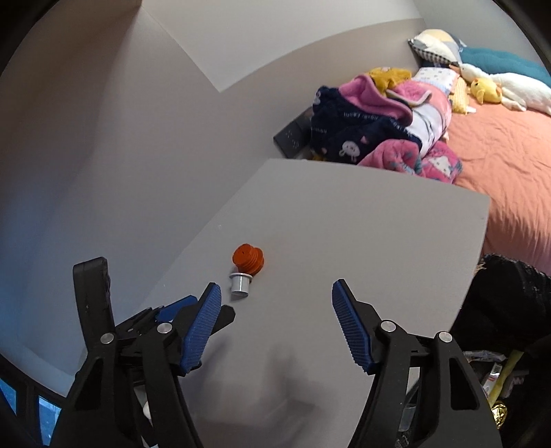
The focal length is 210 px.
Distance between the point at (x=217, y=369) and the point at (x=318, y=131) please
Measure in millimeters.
550mm

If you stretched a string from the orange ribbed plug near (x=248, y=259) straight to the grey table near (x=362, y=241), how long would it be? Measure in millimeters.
150mm

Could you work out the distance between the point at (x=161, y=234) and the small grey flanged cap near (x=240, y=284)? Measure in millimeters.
282mm

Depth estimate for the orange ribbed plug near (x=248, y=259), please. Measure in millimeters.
286mm

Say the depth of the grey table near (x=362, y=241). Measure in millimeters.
238mm

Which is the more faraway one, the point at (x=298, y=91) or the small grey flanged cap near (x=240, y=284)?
the point at (x=298, y=91)

